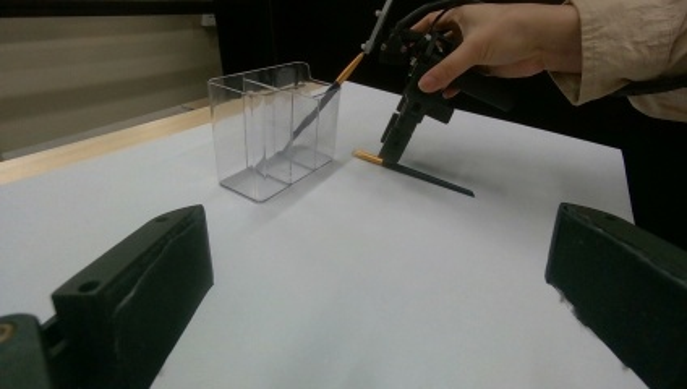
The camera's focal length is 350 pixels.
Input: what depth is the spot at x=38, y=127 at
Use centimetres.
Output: 123.2 cm
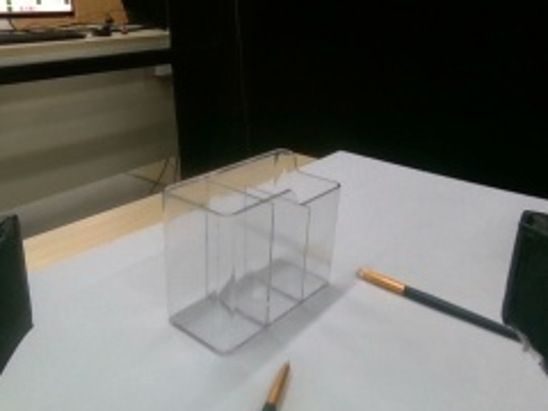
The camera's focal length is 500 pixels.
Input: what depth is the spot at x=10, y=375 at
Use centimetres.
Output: 28.4 cm
